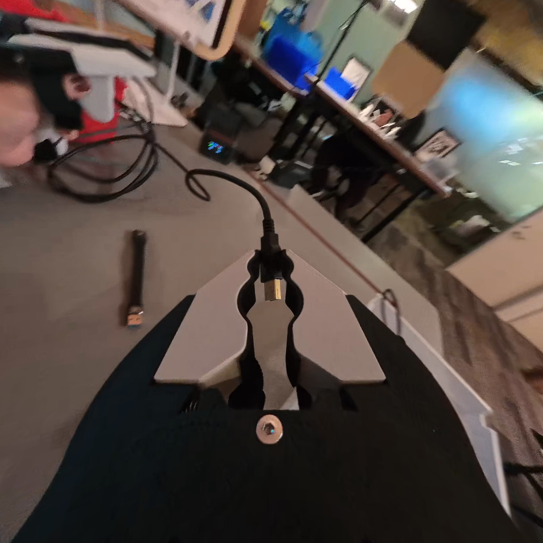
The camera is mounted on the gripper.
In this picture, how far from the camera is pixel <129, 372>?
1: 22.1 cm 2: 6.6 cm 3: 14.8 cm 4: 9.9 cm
2
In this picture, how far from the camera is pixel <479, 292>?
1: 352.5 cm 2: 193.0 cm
1
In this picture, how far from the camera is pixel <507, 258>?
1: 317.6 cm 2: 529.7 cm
1
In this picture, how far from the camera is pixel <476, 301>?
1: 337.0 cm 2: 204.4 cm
1
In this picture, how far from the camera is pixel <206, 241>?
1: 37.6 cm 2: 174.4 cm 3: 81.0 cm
1
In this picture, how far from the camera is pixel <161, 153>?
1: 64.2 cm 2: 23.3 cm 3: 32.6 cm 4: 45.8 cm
4
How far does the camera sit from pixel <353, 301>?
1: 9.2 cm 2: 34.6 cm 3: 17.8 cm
1
